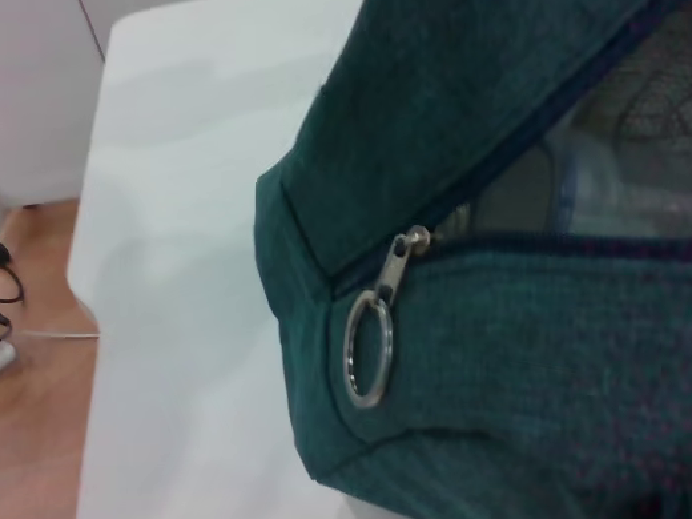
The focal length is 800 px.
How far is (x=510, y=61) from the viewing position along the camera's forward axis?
17.4 cm

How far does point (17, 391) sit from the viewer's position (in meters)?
1.444

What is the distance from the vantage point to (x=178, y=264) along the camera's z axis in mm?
459

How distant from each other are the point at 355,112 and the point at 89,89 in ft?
5.181

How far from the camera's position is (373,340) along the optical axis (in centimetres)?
21.4

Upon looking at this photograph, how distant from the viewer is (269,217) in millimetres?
264

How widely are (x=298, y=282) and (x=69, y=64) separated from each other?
1.523m

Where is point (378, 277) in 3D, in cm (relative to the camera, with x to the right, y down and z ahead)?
(0.9, 0.5, 21.6)

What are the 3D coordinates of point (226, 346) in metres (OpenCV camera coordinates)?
(-0.060, 0.044, 0.405)

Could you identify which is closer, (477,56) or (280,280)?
(477,56)

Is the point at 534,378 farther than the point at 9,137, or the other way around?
the point at 9,137

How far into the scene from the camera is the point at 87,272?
0.465 m

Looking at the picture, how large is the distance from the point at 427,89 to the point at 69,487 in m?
1.239

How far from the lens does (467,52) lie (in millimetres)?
180

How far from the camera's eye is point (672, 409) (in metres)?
0.154

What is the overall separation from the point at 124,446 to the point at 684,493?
0.891ft

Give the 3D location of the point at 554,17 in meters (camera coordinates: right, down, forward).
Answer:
(0.042, -0.049, 0.166)

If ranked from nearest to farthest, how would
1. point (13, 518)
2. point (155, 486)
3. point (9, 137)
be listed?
point (155, 486) < point (13, 518) < point (9, 137)

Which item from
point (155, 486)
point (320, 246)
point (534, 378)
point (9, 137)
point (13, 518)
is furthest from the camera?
point (9, 137)

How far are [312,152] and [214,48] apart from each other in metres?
0.468

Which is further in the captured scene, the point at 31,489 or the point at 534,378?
the point at 31,489

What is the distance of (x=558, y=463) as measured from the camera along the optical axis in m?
0.167

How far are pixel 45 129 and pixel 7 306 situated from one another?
387 millimetres
